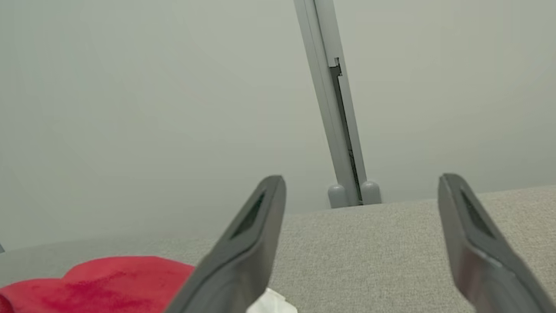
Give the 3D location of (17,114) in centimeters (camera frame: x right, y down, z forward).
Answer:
(-56.6, -9.2, 94.9)

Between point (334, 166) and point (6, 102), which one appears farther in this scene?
point (6, 102)

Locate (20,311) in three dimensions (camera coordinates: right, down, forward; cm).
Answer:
(-11.6, 7.1, 19.5)

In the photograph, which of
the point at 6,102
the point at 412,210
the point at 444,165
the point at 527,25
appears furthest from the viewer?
the point at 6,102

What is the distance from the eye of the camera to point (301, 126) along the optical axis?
2.518ft

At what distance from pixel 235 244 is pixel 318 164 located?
71.1 cm

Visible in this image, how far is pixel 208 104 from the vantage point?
31.74 inches

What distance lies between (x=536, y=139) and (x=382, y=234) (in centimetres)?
47.0

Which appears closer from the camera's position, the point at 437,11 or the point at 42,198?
the point at 437,11

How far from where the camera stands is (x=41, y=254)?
0.586 metres

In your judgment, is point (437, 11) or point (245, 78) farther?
point (245, 78)

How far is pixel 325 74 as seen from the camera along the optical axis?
71.4 centimetres

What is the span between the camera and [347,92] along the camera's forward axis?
711 millimetres

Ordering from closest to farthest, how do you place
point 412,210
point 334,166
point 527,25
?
point 412,210, point 527,25, point 334,166

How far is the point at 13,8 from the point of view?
841 millimetres

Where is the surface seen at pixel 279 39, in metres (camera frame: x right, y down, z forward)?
(0.004, -0.216, 0.711)

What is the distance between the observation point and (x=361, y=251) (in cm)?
35.8

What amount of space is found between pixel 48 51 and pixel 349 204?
0.690 metres

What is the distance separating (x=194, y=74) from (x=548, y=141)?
694 millimetres

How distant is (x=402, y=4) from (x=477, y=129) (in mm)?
270

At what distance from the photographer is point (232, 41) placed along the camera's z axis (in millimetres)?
739

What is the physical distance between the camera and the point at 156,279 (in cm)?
23.9

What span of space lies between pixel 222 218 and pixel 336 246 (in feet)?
1.849
